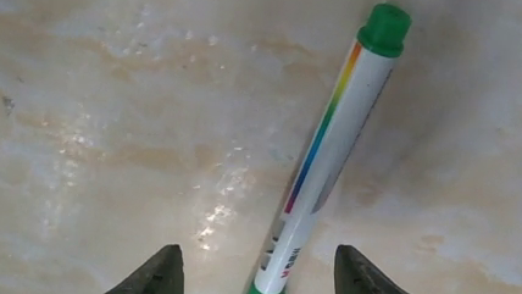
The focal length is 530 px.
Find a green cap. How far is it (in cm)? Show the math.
Pixel: (382, 33)
Edge pixels: (374, 52), (397, 8)
Size in the image = √((397 - 374)² + (52 - 8)²) = 50 px
True size ≈ 1.0 cm
Distance = focal length · true size / size in the image = 530 · 1.0 / 50 = 10.6 cm
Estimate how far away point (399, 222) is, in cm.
16.0
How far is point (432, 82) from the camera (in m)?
0.13
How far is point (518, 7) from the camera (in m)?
0.11
